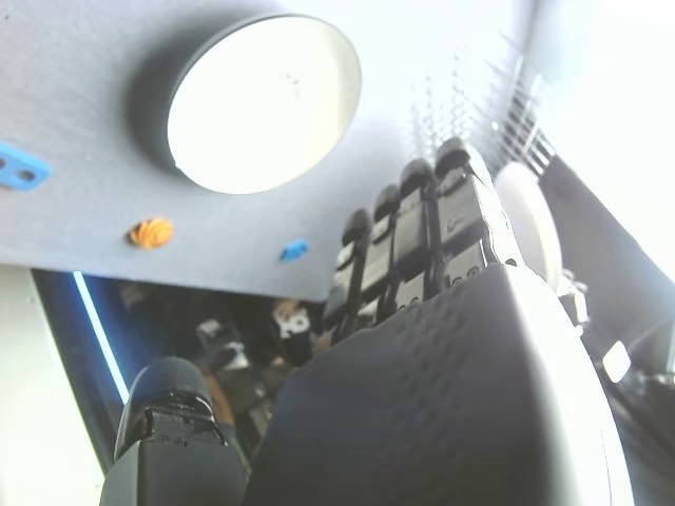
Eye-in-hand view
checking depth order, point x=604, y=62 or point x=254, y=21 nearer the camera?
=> Point x=254, y=21
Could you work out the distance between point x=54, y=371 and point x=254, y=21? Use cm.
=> About 56.3 centimetres
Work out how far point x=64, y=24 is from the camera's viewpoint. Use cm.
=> About 19.5 centimetres
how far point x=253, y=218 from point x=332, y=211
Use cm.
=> About 16.1 centimetres
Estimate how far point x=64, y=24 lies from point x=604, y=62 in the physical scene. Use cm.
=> About 54.2 centimetres
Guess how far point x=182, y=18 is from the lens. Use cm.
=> About 23.0 centimetres
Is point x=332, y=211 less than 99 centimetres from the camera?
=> Yes
